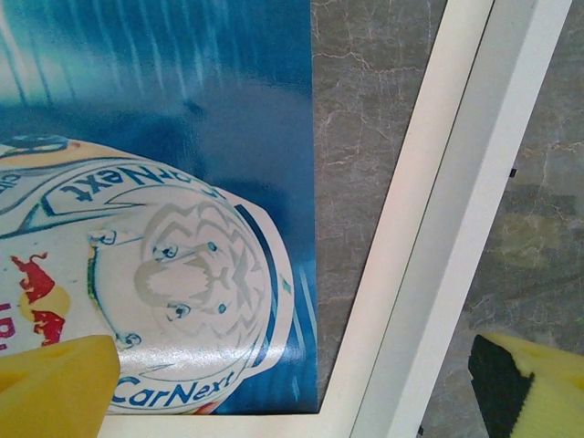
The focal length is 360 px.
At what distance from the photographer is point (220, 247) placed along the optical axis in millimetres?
150

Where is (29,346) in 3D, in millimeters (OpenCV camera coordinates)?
(-96, 47, 133)

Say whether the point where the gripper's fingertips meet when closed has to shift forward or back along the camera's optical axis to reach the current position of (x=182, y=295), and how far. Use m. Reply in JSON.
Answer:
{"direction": "forward", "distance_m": 0.055}

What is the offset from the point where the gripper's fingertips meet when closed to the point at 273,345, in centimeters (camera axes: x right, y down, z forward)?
(-0.8, 2.4, 7.5)

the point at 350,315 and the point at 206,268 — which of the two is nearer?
the point at 206,268

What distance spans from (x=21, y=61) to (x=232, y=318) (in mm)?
121

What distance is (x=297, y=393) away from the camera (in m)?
0.180

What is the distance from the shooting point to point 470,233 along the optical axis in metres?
0.169

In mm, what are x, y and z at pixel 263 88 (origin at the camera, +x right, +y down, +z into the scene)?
(-10, -52, 143)

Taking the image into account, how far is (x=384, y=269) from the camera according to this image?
18.2 cm

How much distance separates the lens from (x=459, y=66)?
172 millimetres

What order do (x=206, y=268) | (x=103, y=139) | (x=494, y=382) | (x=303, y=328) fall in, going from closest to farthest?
1. (x=494, y=382)
2. (x=103, y=139)
3. (x=206, y=268)
4. (x=303, y=328)

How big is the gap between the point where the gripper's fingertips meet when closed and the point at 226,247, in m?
0.068

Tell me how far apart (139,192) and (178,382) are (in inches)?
3.34

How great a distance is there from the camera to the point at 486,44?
0.549 feet

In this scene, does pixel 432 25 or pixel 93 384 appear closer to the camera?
pixel 93 384

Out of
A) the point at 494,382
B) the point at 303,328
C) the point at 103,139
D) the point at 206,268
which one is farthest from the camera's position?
the point at 303,328

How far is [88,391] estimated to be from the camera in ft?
0.275

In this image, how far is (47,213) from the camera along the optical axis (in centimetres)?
12.5

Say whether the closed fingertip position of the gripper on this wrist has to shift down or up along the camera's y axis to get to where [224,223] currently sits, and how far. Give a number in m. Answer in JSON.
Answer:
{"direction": "up", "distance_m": 0.033}

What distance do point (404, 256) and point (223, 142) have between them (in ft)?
0.358

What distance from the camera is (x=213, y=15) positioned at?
131 millimetres

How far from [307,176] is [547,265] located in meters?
0.177

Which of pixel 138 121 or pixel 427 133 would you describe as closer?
pixel 138 121

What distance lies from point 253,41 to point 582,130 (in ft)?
0.659

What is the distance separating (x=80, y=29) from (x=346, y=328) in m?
0.167

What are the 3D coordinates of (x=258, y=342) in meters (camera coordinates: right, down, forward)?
(-0.013, 0.057, 0.166)
